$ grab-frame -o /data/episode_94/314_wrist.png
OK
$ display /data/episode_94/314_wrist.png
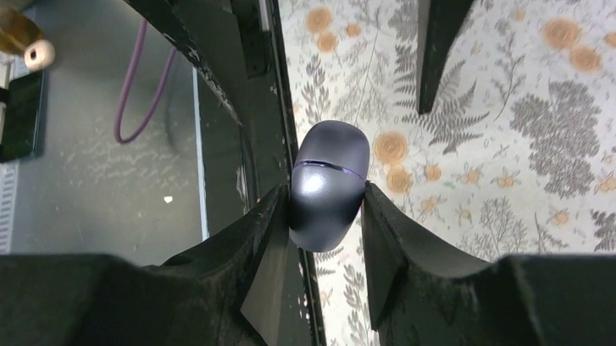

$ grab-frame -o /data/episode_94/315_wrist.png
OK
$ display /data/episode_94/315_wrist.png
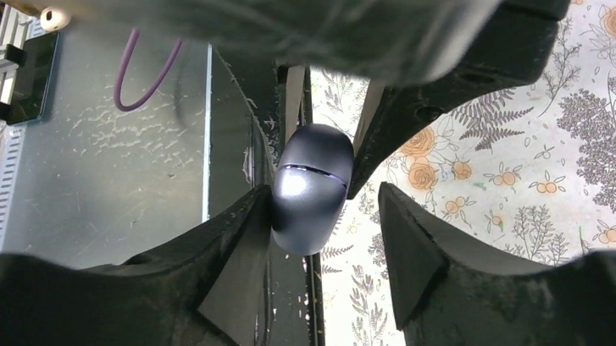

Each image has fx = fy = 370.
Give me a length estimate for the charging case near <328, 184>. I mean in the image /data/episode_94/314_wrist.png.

About 5.0 centimetres

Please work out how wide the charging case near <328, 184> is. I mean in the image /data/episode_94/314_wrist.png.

About 2.6 centimetres

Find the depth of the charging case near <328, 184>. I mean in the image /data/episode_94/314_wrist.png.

About 12.5 centimetres

